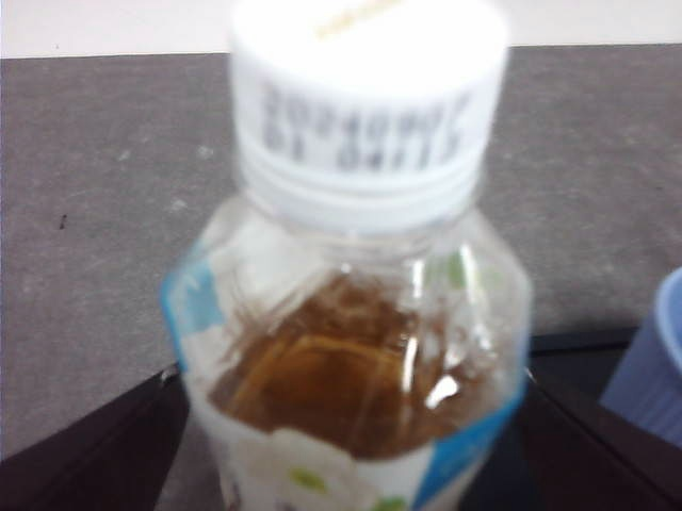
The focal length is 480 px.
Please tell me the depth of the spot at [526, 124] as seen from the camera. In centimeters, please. 46.6 centimeters.
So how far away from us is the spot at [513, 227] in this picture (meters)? 0.357 meters.
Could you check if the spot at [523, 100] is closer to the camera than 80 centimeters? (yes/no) Yes.
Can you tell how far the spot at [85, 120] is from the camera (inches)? 17.2 inches.
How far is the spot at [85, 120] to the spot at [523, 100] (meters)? 0.423 meters.
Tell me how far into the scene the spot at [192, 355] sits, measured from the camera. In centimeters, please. 23.9 centimeters.
